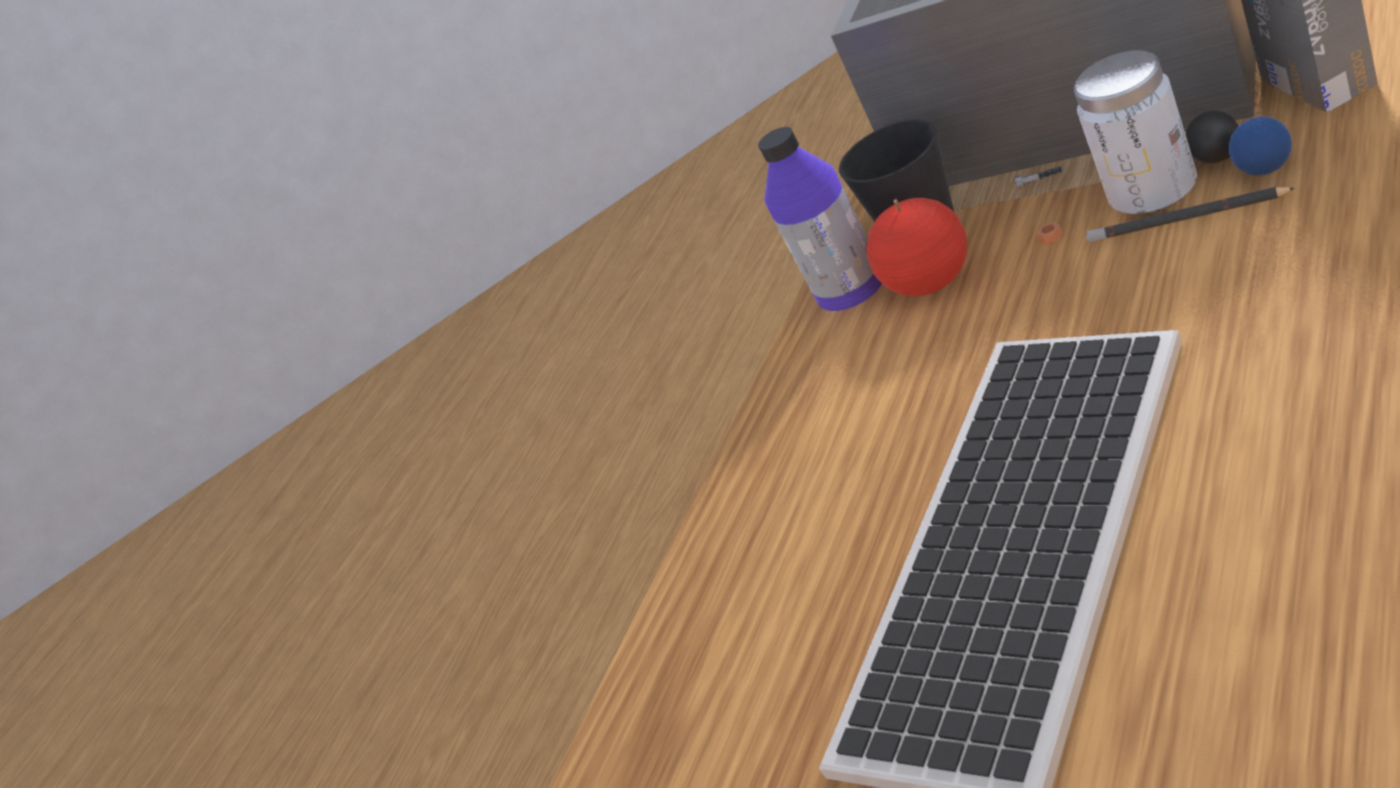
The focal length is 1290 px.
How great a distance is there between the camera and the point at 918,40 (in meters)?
1.06

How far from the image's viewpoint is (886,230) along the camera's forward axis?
1.01 m

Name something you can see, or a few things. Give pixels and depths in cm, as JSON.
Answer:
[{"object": "ball", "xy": [1210, 136], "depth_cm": 97.2}, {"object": "cup", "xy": [891, 157], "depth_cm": 112.5}]

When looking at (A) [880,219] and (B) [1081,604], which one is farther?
(A) [880,219]

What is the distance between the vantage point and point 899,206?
3.324 ft

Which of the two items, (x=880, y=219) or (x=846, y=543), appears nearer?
(x=846, y=543)

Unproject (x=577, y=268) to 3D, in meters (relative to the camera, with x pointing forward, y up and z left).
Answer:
(3.414, 0.332, 0.324)

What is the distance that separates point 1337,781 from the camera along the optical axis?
60.1 cm

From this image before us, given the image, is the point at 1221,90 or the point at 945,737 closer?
the point at 945,737

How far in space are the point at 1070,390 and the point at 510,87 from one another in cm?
274.9

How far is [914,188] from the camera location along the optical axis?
1.06m

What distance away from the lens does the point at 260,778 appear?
2.42 meters

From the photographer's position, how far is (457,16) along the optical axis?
3.26m

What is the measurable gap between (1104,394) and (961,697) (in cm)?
24.2

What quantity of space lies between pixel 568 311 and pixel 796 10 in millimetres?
1100

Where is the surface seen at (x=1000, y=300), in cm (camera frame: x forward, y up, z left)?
(99.5, 7.2, -23.2)

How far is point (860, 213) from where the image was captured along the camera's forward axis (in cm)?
119.1

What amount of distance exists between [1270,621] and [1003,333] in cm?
33.6
